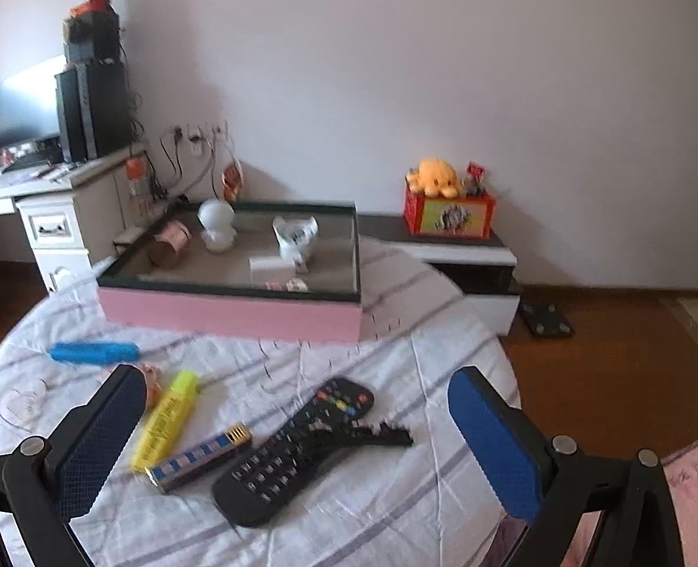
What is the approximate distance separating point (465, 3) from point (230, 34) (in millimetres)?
941

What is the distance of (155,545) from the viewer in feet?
0.519

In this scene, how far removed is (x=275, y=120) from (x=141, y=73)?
0.622 metres

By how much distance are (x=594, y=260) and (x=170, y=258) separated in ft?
6.601

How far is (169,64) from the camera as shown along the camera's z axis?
112.0 centimetres

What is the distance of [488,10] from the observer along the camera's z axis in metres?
1.068

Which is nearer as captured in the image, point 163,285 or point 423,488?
point 423,488

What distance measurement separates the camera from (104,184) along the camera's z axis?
101.3 cm

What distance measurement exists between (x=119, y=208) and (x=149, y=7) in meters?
0.864

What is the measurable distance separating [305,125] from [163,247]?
104.8cm

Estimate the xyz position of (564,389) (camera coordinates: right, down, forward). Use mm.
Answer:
(873, 419, 1214)

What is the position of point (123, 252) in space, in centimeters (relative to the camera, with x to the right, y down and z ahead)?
(-26.4, -3.5, 36.8)

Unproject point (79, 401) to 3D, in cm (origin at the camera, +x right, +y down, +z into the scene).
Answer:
(-23.1, 10.9, 24.0)

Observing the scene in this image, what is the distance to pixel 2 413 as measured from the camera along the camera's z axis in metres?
0.199

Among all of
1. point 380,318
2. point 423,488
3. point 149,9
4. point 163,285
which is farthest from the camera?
point 149,9

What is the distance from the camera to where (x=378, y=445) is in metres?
0.246

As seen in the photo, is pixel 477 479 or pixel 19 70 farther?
pixel 19 70

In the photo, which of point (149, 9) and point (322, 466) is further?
point (149, 9)

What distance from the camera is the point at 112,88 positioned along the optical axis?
0.997 meters

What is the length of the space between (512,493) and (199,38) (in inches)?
60.77

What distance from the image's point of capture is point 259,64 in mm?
1162

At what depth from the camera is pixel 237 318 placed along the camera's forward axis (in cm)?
33.3

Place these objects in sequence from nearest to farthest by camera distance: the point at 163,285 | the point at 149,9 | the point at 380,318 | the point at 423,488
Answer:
1. the point at 423,488
2. the point at 163,285
3. the point at 380,318
4. the point at 149,9
